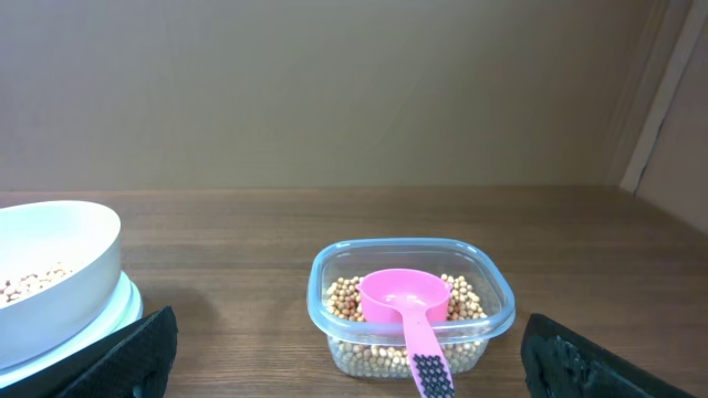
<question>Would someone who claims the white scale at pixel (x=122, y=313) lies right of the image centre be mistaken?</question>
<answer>yes</answer>
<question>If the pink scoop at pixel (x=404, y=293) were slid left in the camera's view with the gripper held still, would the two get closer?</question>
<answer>yes</answer>
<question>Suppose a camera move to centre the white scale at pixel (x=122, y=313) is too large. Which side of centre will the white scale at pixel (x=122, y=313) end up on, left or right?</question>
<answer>right</answer>
